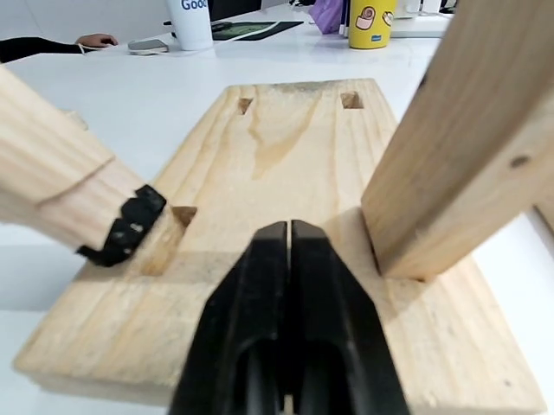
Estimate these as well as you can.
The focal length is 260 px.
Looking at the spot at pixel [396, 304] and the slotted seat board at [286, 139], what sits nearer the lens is the spot at pixel [396, 304].
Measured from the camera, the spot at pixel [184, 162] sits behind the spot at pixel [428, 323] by 7.6 centimetres.
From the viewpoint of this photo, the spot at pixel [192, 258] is 10.6 centimetres away.
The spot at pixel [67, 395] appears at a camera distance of 8.8 centimetres.
